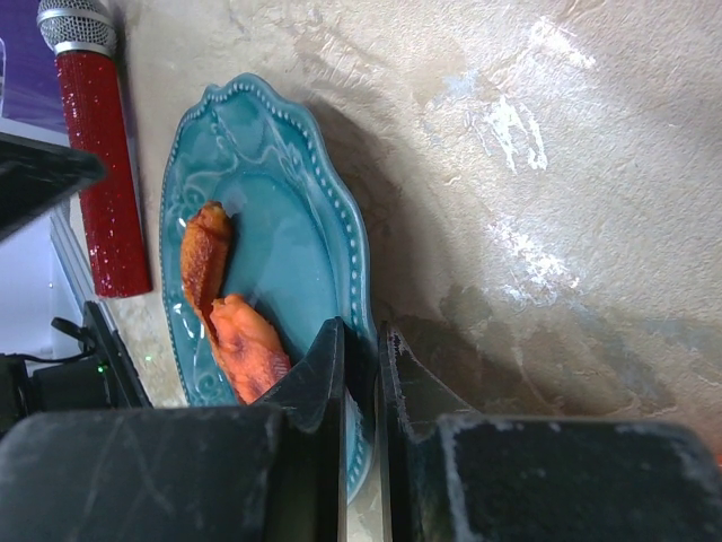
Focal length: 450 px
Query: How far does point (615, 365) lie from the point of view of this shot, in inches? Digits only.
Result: 4.5
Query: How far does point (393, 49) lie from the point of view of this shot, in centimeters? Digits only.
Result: 15.4
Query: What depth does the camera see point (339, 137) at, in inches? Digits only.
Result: 7.0
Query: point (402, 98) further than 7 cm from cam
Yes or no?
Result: Yes.
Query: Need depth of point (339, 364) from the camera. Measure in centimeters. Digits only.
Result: 10.4
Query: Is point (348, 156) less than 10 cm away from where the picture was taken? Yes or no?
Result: No.
